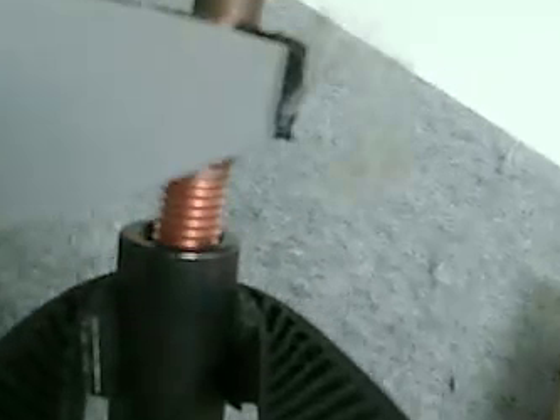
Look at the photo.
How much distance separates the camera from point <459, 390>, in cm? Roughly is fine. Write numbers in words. Twenty-nine centimetres
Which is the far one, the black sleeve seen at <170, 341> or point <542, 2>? Point <542, 2>
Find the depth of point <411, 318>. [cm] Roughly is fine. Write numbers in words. Thirty-one centimetres
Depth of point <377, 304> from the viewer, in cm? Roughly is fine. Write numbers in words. Thirty-one centimetres
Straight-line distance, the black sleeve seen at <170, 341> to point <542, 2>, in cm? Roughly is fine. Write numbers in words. Thirty-eight centimetres
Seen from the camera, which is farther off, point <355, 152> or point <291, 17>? Point <291, 17>
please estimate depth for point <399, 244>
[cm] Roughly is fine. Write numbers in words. Thirty-five centimetres
